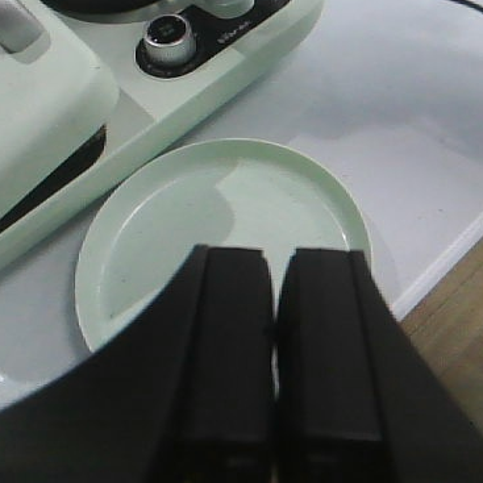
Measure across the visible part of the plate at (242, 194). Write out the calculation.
Real size ~ 17.4 cm
Opposite edges: (77, 268), (338, 182)
Apparent size = sqrt((338 - 77)**2 + (268 - 182)**2) = 275 px
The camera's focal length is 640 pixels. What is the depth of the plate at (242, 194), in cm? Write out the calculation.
Depth = focal length * real size / apparent size = 640 * 17.4 / 275 = 40.5 cm
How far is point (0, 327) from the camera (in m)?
0.405
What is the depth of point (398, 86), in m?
0.496
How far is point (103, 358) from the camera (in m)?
0.076
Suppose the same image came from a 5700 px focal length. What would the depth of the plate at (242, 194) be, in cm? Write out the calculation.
Depth = focal length * real size / apparent size = 5700 * 17.4 / 275 = 360.7 cm
